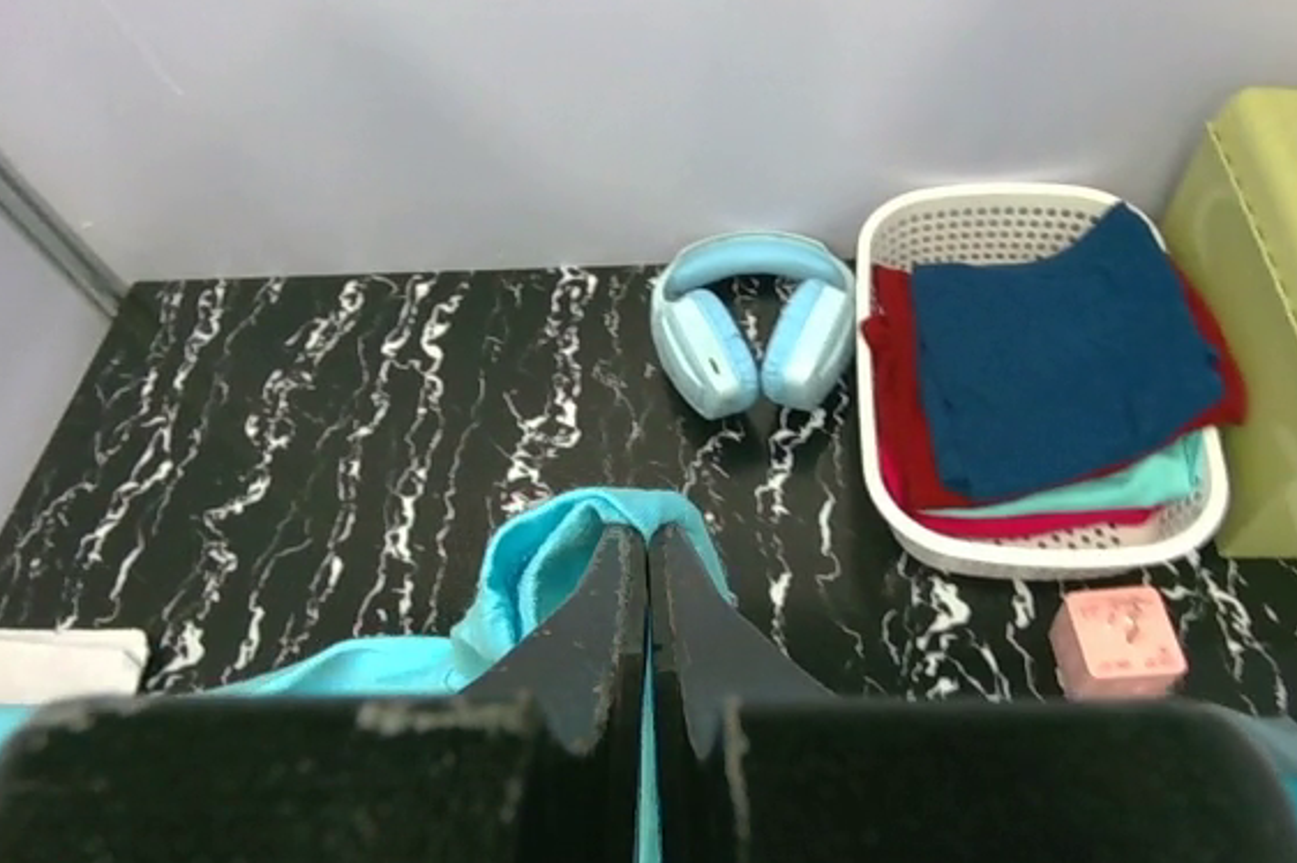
breadth of the cloth at (1067,361) = 0.195 m
farther object (the white basket | the cloth at (1067,361)) = the white basket
d(the white basket at (979,222), the cloth at (1067,361)) = 0.181 m
